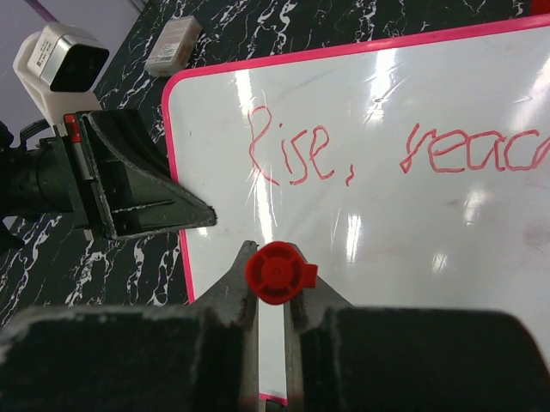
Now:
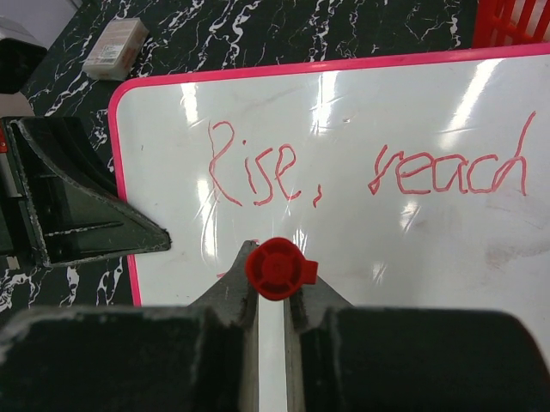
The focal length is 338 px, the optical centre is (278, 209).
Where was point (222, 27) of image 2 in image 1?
[269, 17]
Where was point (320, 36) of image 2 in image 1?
[367, 18]
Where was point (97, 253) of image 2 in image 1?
[154, 228]
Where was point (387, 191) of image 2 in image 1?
[419, 170]
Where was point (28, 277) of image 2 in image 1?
[103, 255]
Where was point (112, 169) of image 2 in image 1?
[167, 154]
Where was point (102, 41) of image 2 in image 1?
[161, 41]
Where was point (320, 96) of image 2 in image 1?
[353, 78]
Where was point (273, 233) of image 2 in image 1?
[308, 211]
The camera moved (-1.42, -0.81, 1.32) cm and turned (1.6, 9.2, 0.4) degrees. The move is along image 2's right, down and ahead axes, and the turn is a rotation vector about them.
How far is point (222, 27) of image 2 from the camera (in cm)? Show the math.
Same point in image 1: (269, 17)
Lens distortion: small
With the camera's turn undone = (269, 17) rotated by (-1.6, -9.2, -0.4) degrees = (213, 26)
Shift in x = 213 − 222 = -9 px, too small to triangulate
Estimated depth ≈ 53.8 cm
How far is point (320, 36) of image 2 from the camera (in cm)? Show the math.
Same point in image 1: (367, 18)
Lens distortion: small
With the camera's turn undone = (367, 18) rotated by (-1.6, -9.2, -0.4) degrees = (309, 35)
Shift in x = 309 − 320 = -11 px
Pixels from centre = 309 − 278 = 31 px
Depth = (focal length × move right − pixels from centre × move ahead) ÷ shift = (338 × (-1.42) − 31 × 1.32) ÷ (-11) = (-479.96 − 40.92) ÷ (-11) = -520.88 ÷ (-11) = 47.4 cm
